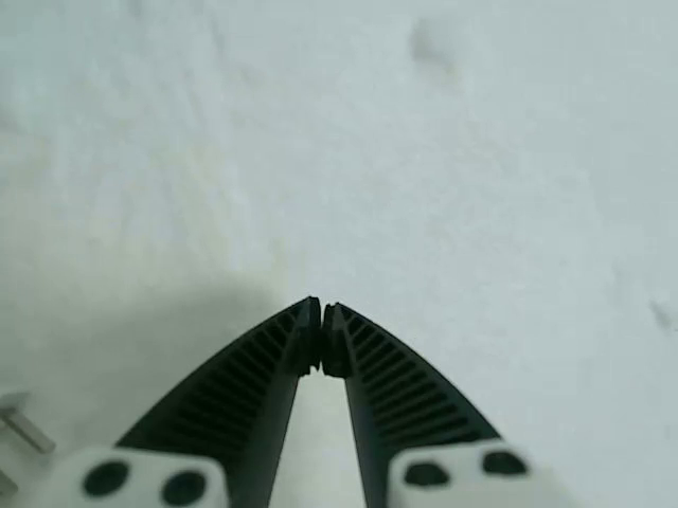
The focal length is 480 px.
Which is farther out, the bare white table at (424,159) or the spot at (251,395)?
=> The bare white table at (424,159)
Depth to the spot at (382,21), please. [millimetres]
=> 158 mm
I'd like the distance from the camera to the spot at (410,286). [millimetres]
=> 155 mm
